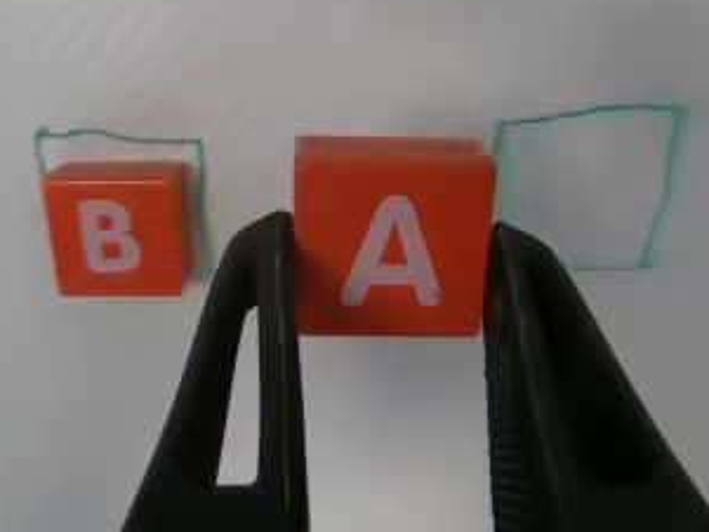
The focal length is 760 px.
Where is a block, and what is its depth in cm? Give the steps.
Position in the image: (392, 191)
Edge pixels: (295, 236), (488, 236)
Span in the image = 488 - 295 = 193 px
True span: about 3.0 cm
Distance = focal length * true span / span in the image = 760 * 3.0 / 193 = 11.8 cm
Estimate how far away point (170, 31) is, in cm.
17.1
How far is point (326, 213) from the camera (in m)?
0.12
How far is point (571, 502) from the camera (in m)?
0.08
